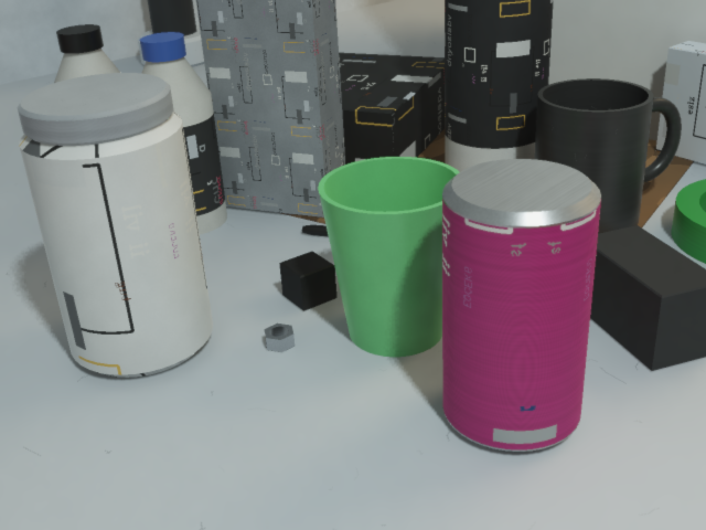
Estimate the true distance between the mug at <606, 139> and the surface at <496, 200>.
8.8 inches.
Estimate the true distance between the cup at <388, 250> and the jar at <117, 221>.
5.3 inches.
Estimate the true distance between the can at <516, 300> and the surface at <412, 262>.
3.5 inches.
